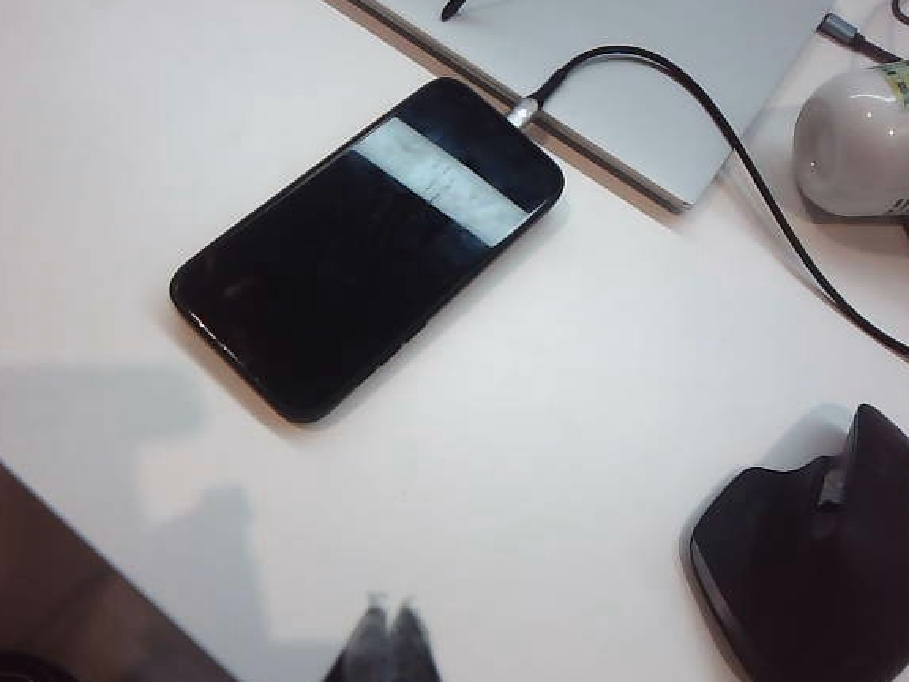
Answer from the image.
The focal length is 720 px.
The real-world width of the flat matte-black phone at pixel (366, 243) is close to 3 inches.
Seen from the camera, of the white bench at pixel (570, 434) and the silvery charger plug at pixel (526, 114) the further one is the silvery charger plug.
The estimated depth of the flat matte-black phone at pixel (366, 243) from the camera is 12 inches.
